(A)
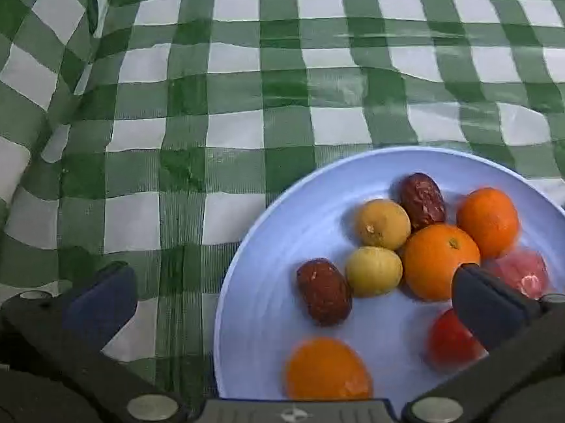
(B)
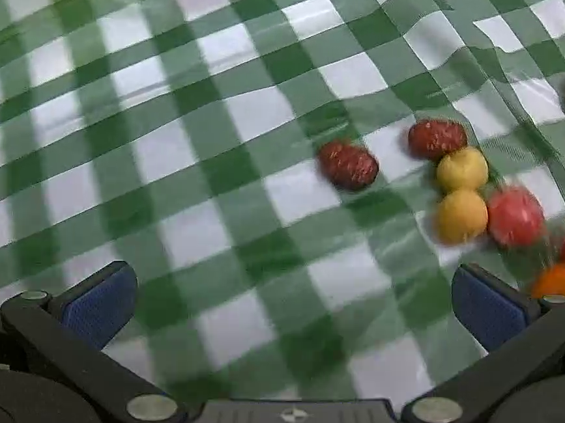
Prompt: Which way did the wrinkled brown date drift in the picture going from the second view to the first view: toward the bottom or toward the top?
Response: toward the bottom

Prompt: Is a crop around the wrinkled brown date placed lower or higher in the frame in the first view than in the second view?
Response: lower

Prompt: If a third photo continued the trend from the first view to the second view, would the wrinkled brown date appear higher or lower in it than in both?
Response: higher

